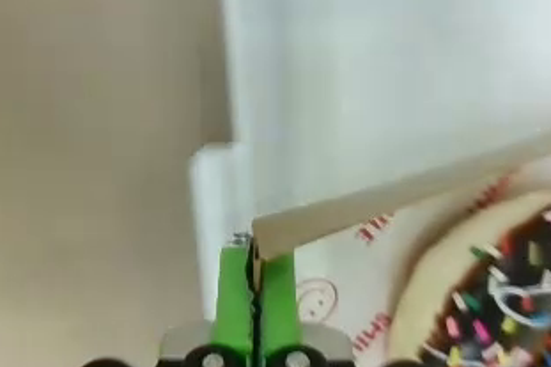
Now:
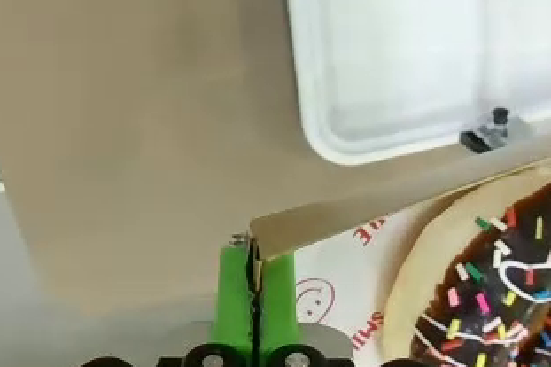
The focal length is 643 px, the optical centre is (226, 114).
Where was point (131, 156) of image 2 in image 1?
out of view
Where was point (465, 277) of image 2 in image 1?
moved
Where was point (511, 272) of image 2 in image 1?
moved
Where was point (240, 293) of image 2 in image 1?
on the gripper
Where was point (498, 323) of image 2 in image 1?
moved
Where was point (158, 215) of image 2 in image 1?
out of view
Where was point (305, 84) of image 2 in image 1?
out of view
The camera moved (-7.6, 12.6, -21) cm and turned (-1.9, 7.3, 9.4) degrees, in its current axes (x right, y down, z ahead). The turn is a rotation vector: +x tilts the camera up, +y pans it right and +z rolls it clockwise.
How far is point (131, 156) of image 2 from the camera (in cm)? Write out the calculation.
In image 1: out of view, so can't triangulate
Depth ≈ 49.8 cm
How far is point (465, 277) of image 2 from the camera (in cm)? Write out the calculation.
In image 1: it moved, so can't triangulate
Depth ≈ 17.5 cm
